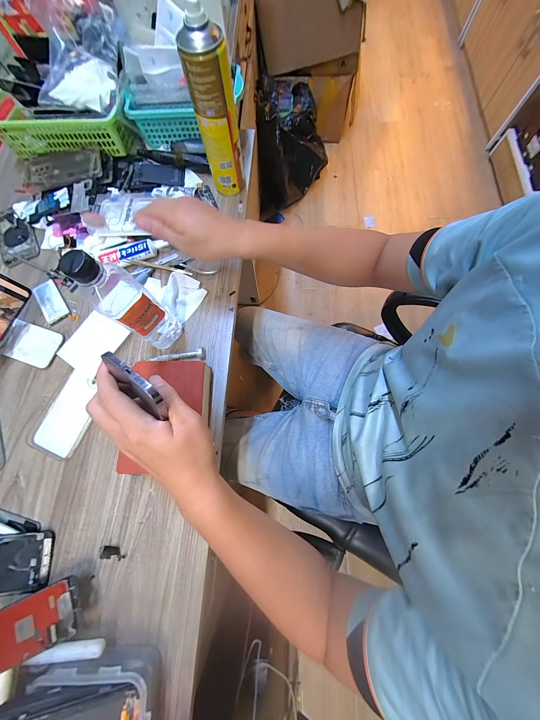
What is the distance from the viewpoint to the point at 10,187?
1.636 feet

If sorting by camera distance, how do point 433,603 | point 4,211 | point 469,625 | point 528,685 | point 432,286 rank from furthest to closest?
point 4,211
point 432,286
point 433,603
point 469,625
point 528,685

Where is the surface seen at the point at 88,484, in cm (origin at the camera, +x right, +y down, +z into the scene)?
(-27.7, 18.9, 36.1)

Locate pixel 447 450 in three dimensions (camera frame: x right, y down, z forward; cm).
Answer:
(17.6, 8.9, 23.4)

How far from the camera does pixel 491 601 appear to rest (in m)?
0.163

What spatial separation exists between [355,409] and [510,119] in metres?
1.912

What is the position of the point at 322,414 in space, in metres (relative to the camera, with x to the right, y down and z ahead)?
(0.110, 0.113, 0.493)

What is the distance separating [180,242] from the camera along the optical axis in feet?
1.064

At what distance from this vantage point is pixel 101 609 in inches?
12.55

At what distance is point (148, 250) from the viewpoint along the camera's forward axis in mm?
439

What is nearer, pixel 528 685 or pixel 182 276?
pixel 528 685

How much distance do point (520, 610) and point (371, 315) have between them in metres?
1.177

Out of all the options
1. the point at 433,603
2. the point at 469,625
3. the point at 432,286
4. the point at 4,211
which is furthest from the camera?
the point at 4,211

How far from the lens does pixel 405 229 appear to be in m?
1.335

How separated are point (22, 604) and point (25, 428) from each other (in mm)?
230

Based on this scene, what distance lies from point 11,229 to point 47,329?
0.259 m

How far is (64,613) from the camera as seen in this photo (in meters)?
0.292

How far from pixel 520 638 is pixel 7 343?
2.308ft

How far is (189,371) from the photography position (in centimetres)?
36.0

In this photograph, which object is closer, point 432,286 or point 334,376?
point 432,286

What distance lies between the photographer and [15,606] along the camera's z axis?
0.963 feet

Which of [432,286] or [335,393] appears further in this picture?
[335,393]

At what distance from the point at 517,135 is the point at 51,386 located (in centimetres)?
216.5
